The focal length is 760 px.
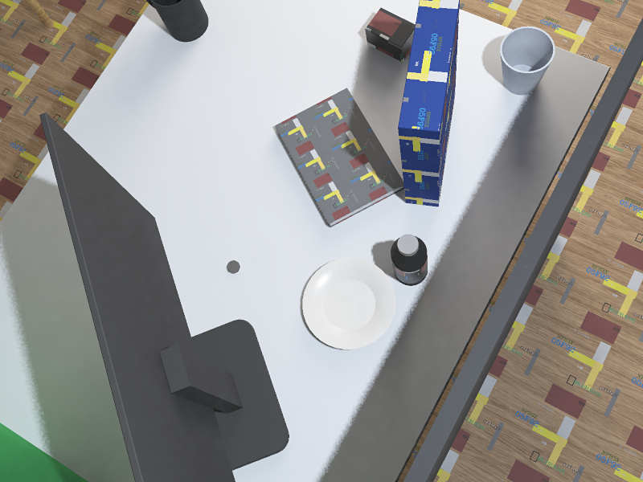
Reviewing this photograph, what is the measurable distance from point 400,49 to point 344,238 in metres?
0.342

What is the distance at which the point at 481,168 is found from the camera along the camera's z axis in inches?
49.60

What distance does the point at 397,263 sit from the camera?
1128 mm

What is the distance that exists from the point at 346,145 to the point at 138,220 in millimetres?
379

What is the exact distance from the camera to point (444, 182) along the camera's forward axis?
1.261 meters

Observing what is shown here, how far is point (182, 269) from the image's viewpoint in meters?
1.280

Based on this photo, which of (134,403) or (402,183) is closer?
(134,403)

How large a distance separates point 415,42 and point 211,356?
57.5 centimetres

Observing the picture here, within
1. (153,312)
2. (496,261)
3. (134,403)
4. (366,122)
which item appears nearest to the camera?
(134,403)

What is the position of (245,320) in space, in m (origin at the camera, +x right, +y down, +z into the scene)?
(-0.123, 0.129, 1.237)

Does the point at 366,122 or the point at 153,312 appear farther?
the point at 366,122

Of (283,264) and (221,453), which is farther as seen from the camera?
(283,264)

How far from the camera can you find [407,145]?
104.4 centimetres

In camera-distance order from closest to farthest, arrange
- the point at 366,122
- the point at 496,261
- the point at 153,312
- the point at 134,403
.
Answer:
the point at 134,403 → the point at 153,312 → the point at 496,261 → the point at 366,122

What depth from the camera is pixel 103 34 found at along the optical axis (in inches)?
99.14

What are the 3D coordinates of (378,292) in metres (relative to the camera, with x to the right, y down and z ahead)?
(0.090, 0.081, 1.212)

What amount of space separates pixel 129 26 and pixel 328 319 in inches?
65.83

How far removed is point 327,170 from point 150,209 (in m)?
0.316

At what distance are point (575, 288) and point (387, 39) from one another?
1.048 metres

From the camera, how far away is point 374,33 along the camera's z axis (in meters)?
1.310

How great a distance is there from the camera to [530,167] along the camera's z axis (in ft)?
4.096

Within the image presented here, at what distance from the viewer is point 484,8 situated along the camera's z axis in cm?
234.7

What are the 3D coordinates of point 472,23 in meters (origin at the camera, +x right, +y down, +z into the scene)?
(0.266, -0.384, 1.345)
